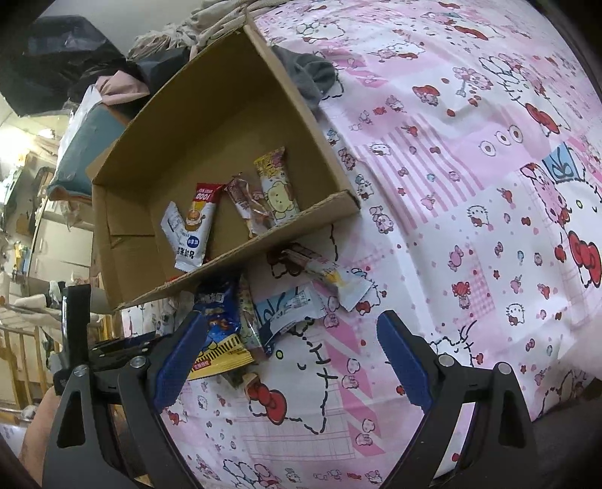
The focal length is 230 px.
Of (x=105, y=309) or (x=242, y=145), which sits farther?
(x=105, y=309)

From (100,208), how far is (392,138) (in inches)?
14.11

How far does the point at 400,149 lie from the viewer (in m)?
0.181

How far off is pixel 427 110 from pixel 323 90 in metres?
0.132

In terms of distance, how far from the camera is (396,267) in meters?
0.169

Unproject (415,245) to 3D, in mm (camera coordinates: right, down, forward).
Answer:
(96, -4, 162)

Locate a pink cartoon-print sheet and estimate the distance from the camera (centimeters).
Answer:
(470,233), 13.6 centimeters

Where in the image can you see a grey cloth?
(308, 75)

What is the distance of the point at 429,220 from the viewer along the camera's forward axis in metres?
0.155

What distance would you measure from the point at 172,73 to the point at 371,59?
797mm

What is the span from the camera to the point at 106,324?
112.4cm

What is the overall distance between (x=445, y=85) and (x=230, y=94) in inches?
9.17

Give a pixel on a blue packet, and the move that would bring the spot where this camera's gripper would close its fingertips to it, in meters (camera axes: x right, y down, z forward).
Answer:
[218,320], offset (-0.069, 0.028, 0.071)

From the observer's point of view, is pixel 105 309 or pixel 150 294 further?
pixel 105 309

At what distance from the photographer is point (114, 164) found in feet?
0.720

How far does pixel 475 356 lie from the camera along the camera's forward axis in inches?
4.67

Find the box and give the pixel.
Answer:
[263, 246]

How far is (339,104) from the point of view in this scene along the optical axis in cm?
22.5

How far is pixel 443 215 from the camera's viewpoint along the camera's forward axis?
149 mm

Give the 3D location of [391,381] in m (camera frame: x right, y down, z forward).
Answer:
(0.076, 0.100, 0.145)
